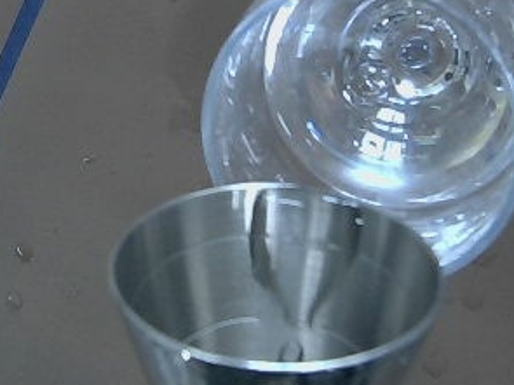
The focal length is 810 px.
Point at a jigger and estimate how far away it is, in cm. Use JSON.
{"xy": [279, 303], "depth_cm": 21.2}
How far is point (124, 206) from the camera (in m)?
0.410
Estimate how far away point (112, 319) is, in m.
0.428
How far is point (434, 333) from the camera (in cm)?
36.5
